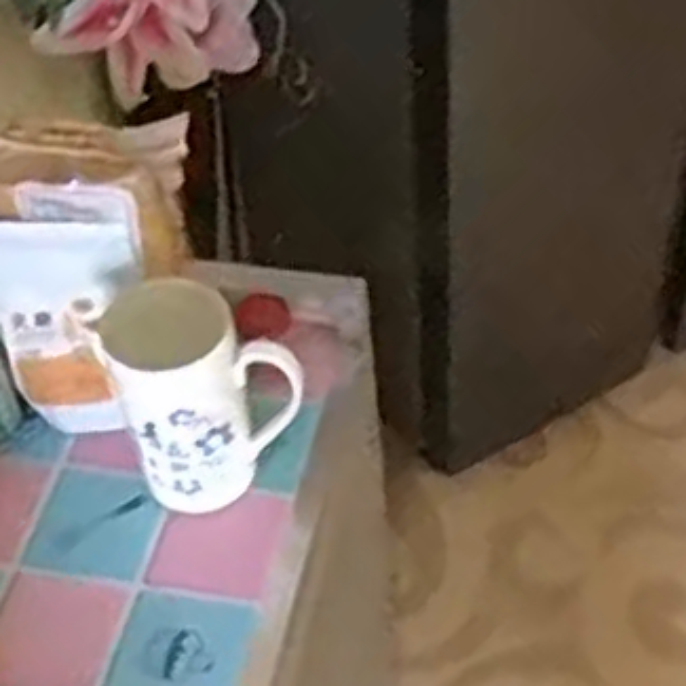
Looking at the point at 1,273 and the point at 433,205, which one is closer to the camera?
the point at 1,273

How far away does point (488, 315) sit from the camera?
1.608m

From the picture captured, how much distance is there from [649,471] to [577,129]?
0.502 meters

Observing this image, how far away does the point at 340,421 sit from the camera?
1.076 meters

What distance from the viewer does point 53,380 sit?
1.013m

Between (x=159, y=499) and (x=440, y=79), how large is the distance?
2.003 ft

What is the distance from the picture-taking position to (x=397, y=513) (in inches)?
65.94

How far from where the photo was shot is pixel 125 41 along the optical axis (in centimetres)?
114.7

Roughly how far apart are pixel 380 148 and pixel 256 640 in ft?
2.238

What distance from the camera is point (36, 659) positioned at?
1.146 metres

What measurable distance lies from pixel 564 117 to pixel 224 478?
76.0 centimetres

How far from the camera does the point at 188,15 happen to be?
1138mm

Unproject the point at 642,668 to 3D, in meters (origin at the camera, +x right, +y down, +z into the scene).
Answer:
(0.391, 0.424, 1.573)

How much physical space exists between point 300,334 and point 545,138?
603 millimetres

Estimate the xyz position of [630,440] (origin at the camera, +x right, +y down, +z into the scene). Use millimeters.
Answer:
(406, 137, 1699)

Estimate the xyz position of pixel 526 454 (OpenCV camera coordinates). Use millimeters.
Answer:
(255, 155, 1675)

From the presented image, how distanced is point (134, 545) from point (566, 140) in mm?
830

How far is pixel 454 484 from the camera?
1680 mm

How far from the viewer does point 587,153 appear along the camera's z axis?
1.512 meters
